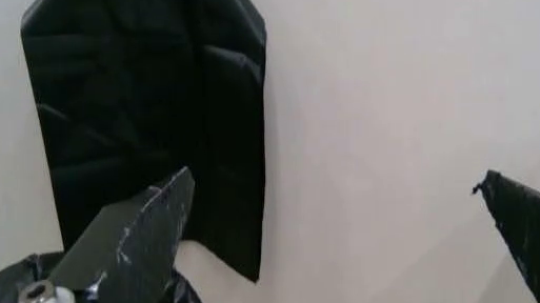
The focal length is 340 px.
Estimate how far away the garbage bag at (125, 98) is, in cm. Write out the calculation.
Real span: about 26.7 cm
Opposite edges: (35, 98), (263, 99)
Span in the image = sqrt((263 - 35)^2 + (99 - 98)^2) = 228 px
Depth = focal length * real span / span in the image = 340 * 26.7 / 228 = 39.8 cm
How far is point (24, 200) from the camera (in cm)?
50.9
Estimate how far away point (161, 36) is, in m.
0.41
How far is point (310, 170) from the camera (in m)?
0.49
